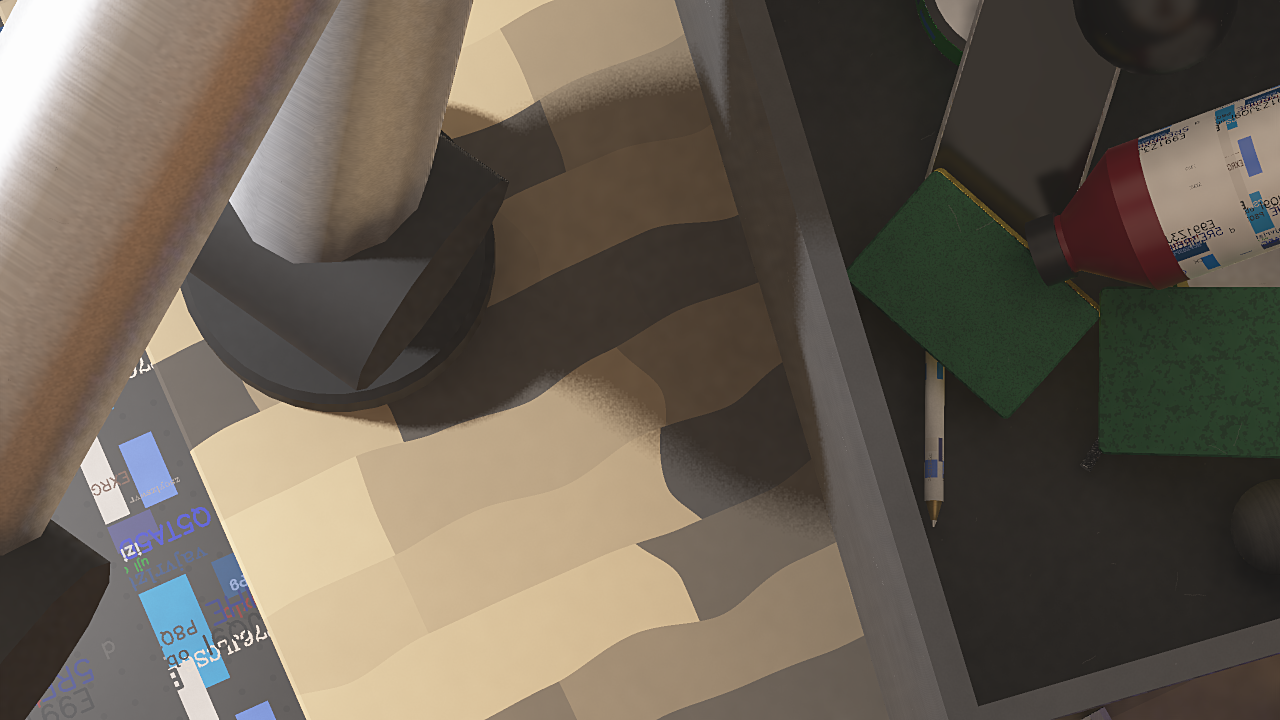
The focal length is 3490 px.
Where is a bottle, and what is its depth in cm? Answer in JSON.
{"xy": [1172, 202], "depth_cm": 147.2}
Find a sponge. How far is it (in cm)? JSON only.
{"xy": [971, 293], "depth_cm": 154.2}
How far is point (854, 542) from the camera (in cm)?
149.9
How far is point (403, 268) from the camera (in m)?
1.405
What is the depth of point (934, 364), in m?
1.563
